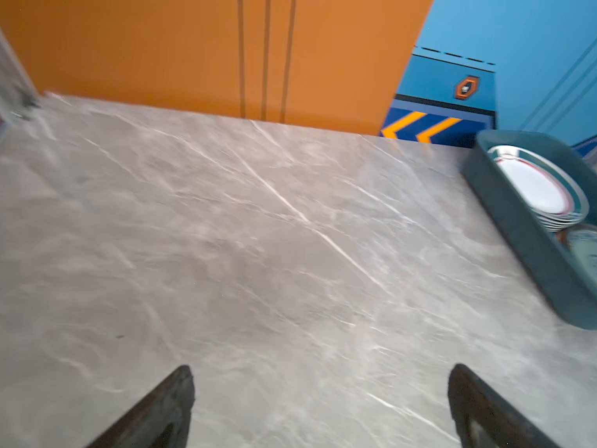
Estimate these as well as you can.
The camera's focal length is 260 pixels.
**Question:** Left of the end effector or right of it, where's the dark teal plastic bin near (580, 305)? Tell me briefly.
**Answer:** Right!

**Question:** Give the along-axis distance from the fingertip plane to the dark teal plastic bin near (580, 305). Tell me briefly.
**Answer:** 20.5 centimetres ahead.

